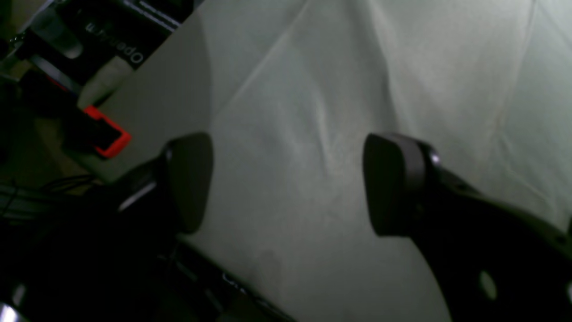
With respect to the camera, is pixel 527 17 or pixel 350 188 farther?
pixel 527 17

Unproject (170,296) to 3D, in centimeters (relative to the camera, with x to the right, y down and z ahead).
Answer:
(-42.7, 47.4, 85.8)

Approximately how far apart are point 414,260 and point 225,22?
1.011ft

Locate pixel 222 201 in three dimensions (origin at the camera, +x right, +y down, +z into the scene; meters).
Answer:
(-0.061, 0.034, 0.219)

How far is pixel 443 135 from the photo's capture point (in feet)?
0.790

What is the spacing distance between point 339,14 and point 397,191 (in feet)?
0.891

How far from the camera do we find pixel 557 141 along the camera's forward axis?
24.1cm

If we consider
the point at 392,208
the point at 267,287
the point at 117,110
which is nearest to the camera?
the point at 392,208

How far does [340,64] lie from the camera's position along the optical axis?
0.262 meters

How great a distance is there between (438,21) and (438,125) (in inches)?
5.36

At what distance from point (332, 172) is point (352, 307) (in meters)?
0.113

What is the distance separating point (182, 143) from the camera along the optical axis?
0.265ft

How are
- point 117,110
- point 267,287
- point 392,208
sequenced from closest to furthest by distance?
1. point 392,208
2. point 267,287
3. point 117,110

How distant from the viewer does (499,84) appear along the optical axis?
259mm

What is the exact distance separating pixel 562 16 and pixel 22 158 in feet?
5.277

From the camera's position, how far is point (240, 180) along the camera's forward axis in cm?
22.4

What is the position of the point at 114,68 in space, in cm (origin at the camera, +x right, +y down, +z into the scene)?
(-19.5, -10.5, 26.6)

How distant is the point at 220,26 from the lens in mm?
271

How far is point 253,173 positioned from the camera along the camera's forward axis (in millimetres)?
226

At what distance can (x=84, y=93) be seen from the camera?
9.80 inches

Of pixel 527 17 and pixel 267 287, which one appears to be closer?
pixel 267 287

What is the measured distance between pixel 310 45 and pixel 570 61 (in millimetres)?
300

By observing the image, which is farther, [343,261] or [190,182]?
[343,261]
